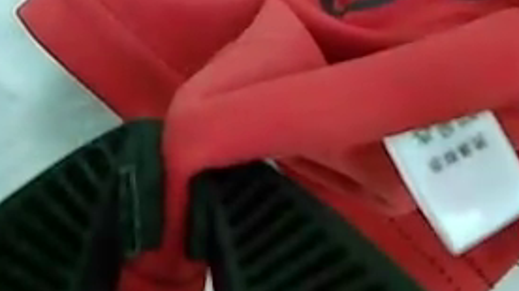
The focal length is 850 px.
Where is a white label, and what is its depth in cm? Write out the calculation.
Pixel: (467, 181)
Opposite edges: (416, 200), (510, 144)
Size in the image = √((510 − 416)² + (200 − 144)²) = 109 px
Actual size ≈ 1.9 cm
Depth = focal length × actual size / size in the image = 850 × 1.9 / 109 = 14.8 cm
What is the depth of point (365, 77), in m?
0.140
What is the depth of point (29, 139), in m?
0.238
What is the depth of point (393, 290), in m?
0.095
